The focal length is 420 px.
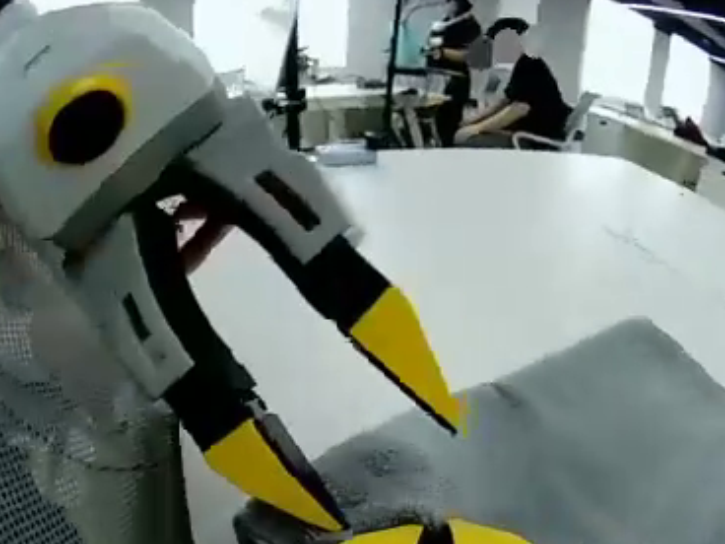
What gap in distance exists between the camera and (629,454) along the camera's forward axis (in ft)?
0.663

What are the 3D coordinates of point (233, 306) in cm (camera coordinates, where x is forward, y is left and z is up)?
(35.4, 11.4, -2.7)

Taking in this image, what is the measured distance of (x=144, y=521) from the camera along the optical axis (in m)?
0.171

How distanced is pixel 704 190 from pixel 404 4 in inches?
85.77

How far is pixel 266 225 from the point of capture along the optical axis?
0.133m

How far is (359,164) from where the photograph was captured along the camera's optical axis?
2.498 ft

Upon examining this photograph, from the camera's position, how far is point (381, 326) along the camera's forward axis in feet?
0.418

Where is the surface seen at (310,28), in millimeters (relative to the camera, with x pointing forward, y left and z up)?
(3966, 650, 2669)

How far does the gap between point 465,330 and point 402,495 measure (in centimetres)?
16.3

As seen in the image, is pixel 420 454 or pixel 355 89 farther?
pixel 355 89

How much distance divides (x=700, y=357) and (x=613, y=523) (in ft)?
0.719

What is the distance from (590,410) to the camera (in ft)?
0.779

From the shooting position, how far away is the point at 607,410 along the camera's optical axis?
236 mm

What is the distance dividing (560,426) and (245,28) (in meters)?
4.523

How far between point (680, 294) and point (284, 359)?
433mm

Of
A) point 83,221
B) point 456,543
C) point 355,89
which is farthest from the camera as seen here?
point 355,89

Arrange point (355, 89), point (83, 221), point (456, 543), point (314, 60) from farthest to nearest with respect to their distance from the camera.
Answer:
point (314, 60)
point (355, 89)
point (83, 221)
point (456, 543)

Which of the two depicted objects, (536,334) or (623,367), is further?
(536,334)

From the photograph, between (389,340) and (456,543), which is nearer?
(456,543)

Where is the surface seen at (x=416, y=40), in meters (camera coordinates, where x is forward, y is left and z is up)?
(1.804, -0.219, 1.147)

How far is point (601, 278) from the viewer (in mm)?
400

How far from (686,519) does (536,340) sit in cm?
18.3

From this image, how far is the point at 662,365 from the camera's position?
0.274m
